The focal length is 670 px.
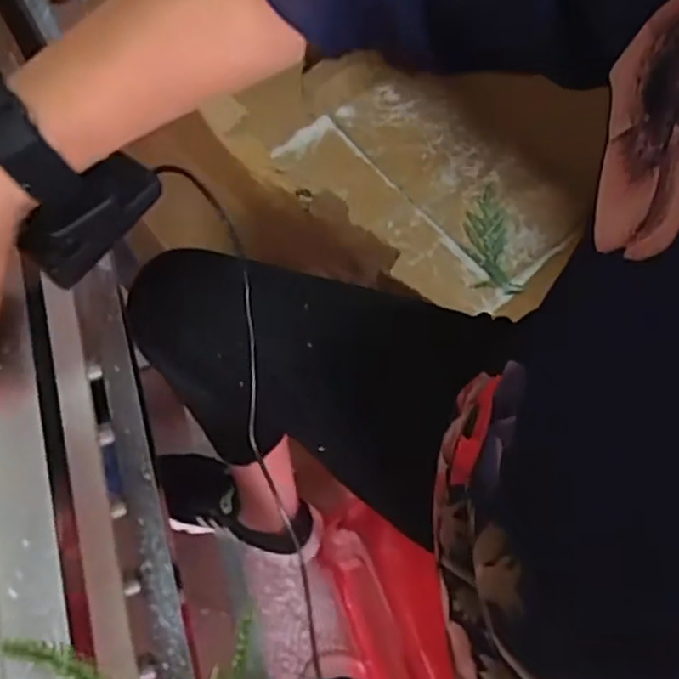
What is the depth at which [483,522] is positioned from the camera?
34.9 cm

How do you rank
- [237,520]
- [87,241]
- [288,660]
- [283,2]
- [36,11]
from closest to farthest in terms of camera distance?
1. [283,2]
2. [87,241]
3. [237,520]
4. [288,660]
5. [36,11]

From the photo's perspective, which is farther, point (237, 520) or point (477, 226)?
point (477, 226)

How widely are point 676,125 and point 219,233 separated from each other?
60.3 cm

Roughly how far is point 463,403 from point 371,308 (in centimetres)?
15.9

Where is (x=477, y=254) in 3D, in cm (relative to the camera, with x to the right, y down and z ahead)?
(25.6, -15.9, 122.7)

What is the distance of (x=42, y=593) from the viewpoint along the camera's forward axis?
318 mm

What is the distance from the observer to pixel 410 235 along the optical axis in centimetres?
124.9

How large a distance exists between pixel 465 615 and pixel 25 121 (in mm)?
325

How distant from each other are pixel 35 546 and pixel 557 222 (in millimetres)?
1145

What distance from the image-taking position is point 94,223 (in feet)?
1.038

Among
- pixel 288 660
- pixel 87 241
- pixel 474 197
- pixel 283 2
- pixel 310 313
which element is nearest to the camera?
pixel 283 2

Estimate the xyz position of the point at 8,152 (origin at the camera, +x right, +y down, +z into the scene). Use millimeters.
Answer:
(-134, -76, 275)

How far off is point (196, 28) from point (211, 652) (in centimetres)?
90.9

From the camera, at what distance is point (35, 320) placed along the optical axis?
0.367 metres

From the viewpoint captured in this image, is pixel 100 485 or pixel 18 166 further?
pixel 100 485

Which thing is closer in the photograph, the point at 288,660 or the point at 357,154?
the point at 288,660

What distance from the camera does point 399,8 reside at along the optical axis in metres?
0.282

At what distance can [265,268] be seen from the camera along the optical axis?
1.879 feet

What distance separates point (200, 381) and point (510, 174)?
0.933m

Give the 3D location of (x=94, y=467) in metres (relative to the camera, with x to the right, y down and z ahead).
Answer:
(-0.197, 0.102, 0.564)

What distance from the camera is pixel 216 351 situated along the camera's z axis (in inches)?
22.16

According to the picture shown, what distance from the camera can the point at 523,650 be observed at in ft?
1.013
